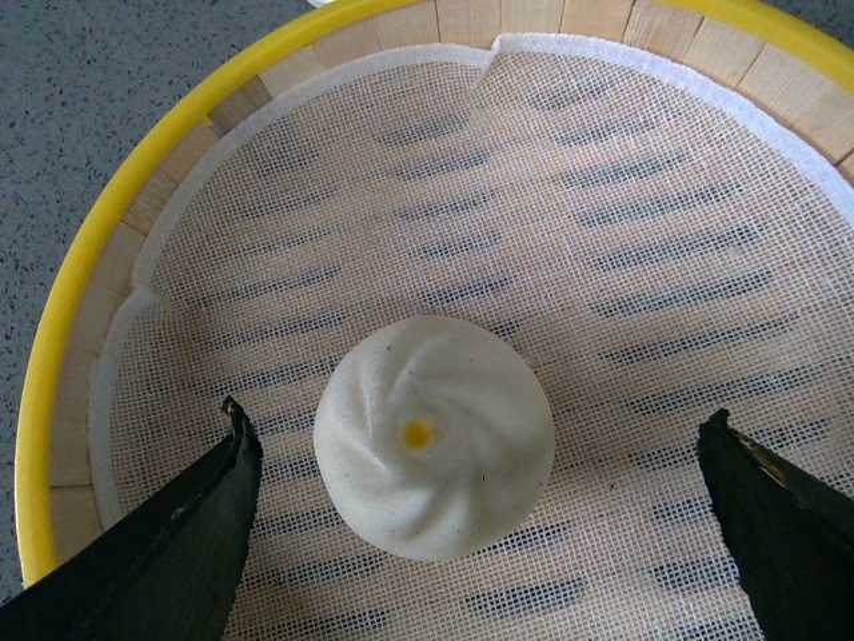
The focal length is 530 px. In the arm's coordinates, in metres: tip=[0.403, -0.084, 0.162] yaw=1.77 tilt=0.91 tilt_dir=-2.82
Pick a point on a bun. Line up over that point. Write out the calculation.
Bun: at (435, 456)
Going straight down, the gripper lands at: (475, 448)
Offset right in the picture: about -0.007 m
Offset up in the picture: about -0.002 m
Picture right, in the arm's axes = (cos(yaw), sin(yaw)) = (cos(1.77), sin(1.77)) = (-0.198, 0.980)
Picture up, in the arm's axes = (-sin(yaw), cos(yaw)) = (-0.980, -0.198)
Move = offset right * picture right + offset up * picture up = -0.007 * (-0.198, 0.980) + (-0.002) * (-0.980, -0.198) = (0.003, -0.006) m
New position = tip + move = (0.403, -0.084) + (0.003, -0.006) = (0.406, -0.090) m
Length of the move = sqrt(0.003^2 + (-0.006)^2) = 0.007 m
Already lined up (within 0.02 m)? 0.007 < 0.02, so yes
